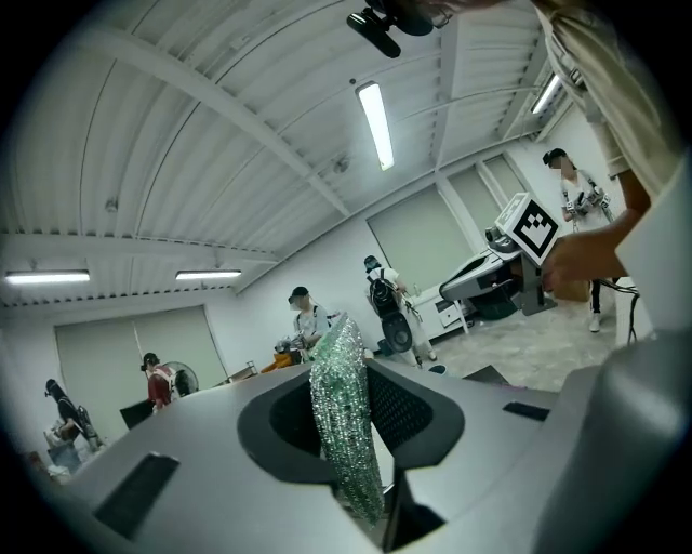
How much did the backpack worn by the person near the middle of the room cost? Can't tell from the photo.
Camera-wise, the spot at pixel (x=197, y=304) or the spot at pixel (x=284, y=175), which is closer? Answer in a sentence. The spot at pixel (x=284, y=175) is closest.
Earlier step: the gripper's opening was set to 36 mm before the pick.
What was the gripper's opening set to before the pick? 36 mm.
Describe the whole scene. A wrist or gripper camera looks out over a white room with a ridged ceiling and bright strip lights. Several people wearing dark headgear are spread around the room, some with equipment strapped on. In the foreground, a shiny green item is held at the gripper.
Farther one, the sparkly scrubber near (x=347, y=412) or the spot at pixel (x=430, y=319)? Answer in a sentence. It's the spot at pixel (x=430, y=319).
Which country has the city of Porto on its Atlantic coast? Porto is on the Atlantic coast of Portugal.
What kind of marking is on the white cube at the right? A blocky black-and-white square marker.
